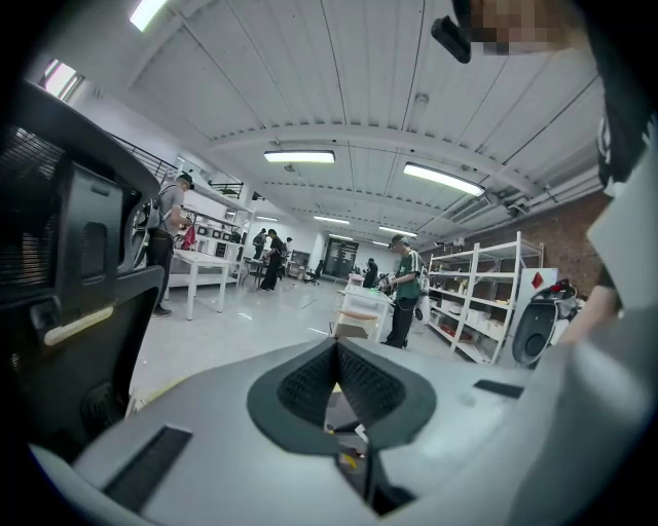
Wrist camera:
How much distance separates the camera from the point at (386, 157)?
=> Approximately 85.2in.
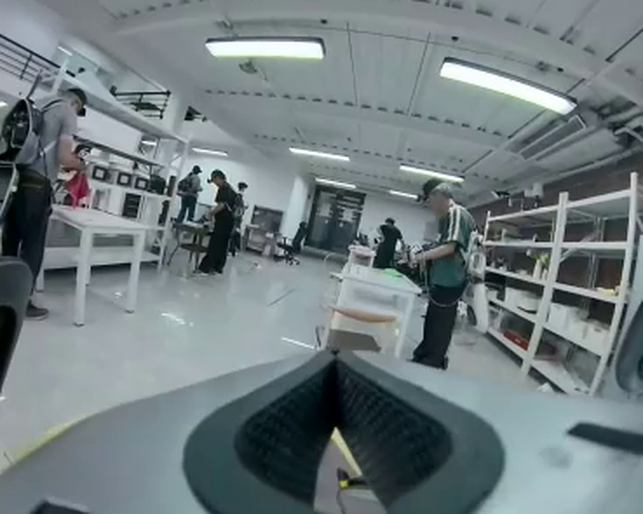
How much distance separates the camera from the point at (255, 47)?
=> Approximately 73.4in.
